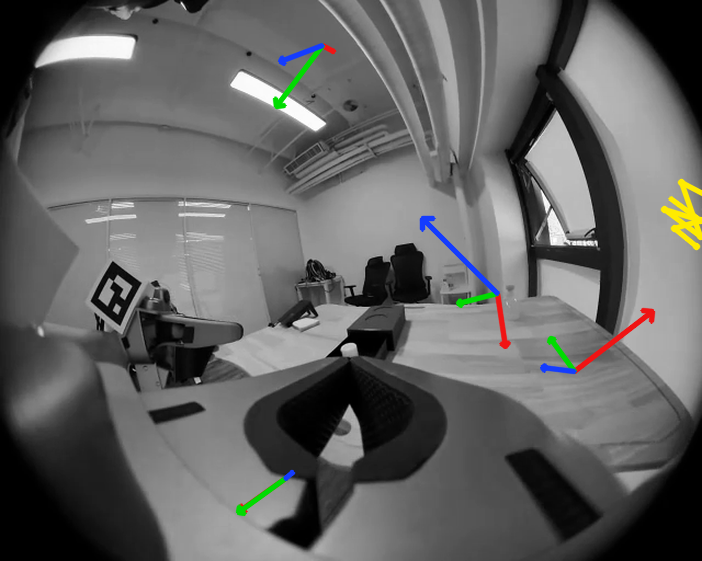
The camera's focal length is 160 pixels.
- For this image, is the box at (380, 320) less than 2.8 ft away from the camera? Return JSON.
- {"answer": true}
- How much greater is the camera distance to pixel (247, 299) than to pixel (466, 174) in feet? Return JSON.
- {"answer_ft": 2.2}
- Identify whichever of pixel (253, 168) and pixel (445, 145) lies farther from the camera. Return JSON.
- {"answer": "pixel (253, 168)"}
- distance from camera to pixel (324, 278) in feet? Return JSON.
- {"answer_ft": 9.7}
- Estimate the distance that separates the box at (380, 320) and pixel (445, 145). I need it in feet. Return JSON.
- {"answer_ft": 5.7}
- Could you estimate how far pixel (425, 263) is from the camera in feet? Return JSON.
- {"answer_ft": 8.2}
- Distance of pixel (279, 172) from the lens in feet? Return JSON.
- {"answer_ft": 10.1}
